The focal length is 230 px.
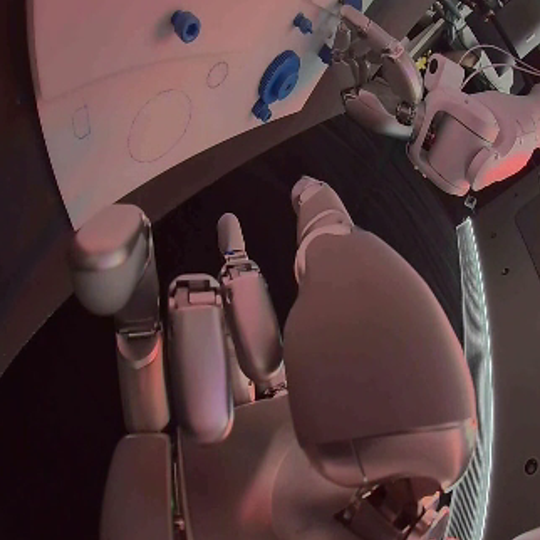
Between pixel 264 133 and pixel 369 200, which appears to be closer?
pixel 264 133

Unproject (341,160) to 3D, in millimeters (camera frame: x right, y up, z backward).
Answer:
(464, 586, -1373)

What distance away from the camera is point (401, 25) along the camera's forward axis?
359mm

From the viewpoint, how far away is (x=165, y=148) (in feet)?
0.622

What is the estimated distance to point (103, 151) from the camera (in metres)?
0.131

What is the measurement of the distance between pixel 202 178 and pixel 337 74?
336 mm

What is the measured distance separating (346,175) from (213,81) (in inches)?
54.08

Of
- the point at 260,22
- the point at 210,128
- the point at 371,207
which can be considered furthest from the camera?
the point at 371,207

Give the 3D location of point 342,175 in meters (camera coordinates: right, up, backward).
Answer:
(0.467, 0.494, -1.358)

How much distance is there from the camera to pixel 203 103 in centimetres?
18.5

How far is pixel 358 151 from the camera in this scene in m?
1.476

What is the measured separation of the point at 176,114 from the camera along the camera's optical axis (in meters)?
0.169

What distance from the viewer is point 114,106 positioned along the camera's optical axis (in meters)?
0.114

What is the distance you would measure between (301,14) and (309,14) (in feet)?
0.057

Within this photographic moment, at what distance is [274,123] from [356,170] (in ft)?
4.171

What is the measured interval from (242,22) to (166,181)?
16.5 centimetres

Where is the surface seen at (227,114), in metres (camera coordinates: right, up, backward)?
(-0.050, 0.139, -0.230)

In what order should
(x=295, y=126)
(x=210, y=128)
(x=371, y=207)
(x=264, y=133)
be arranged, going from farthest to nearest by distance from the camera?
(x=371, y=207) → (x=295, y=126) → (x=264, y=133) → (x=210, y=128)

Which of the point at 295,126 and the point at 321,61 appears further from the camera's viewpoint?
the point at 295,126

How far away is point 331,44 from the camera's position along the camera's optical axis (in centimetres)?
25.8

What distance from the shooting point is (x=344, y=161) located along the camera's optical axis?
138.8 centimetres

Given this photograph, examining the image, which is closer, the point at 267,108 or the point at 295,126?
the point at 267,108

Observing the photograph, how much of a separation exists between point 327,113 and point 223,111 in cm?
46.1
